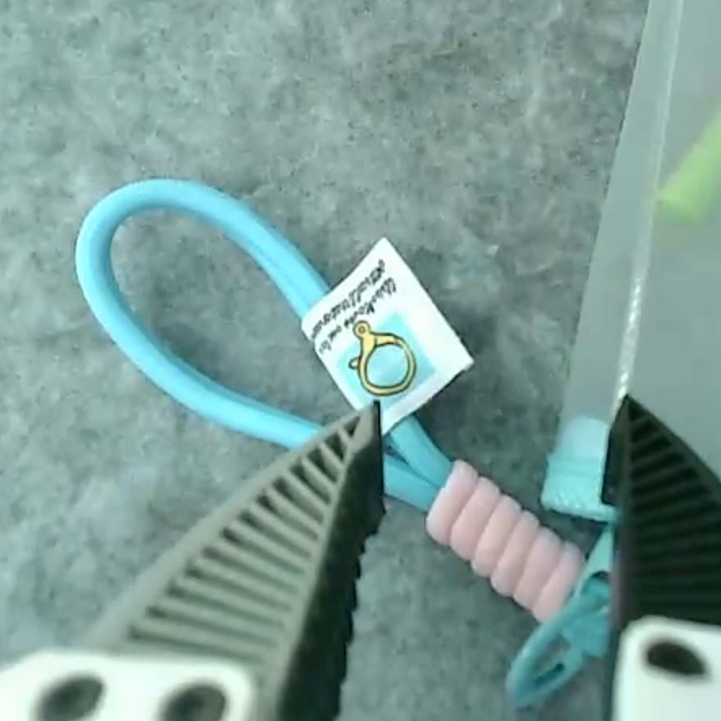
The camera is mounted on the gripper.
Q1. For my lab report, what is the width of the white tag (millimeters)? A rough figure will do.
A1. Best guess: 26 mm.

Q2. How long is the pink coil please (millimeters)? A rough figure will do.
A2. Estimated 30 mm.

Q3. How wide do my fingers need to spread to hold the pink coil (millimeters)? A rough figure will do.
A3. Something like 15 mm.

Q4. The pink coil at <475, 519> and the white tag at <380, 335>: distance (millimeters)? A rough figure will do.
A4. Straight line: 42 mm.

